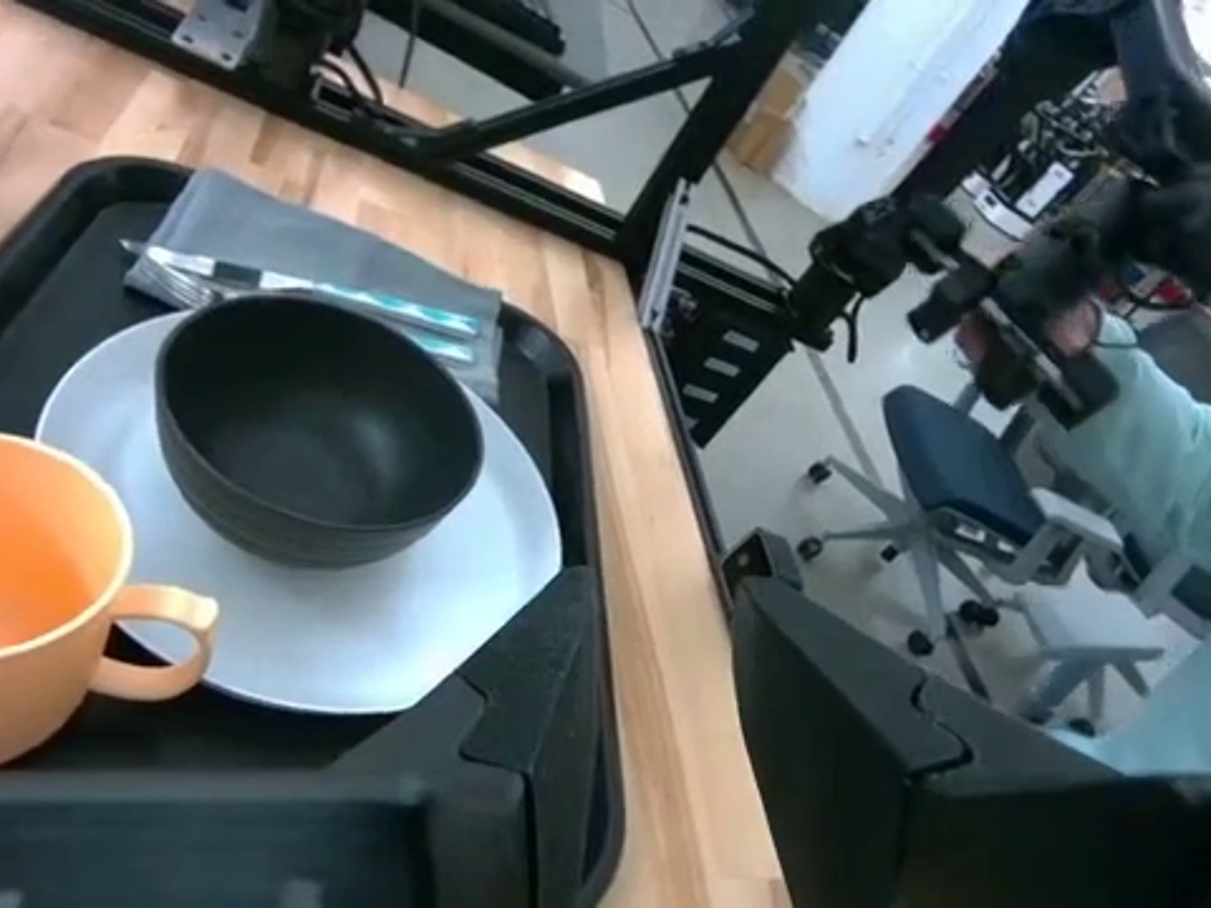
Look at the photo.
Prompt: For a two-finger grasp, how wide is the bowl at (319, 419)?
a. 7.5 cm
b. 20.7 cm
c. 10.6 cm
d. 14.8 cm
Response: d

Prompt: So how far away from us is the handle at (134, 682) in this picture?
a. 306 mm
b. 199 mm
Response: a

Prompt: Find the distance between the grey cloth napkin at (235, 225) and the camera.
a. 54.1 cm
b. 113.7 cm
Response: a

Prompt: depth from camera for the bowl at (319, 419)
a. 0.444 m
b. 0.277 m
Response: a

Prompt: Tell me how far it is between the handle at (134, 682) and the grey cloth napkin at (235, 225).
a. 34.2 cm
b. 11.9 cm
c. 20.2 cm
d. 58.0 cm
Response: a

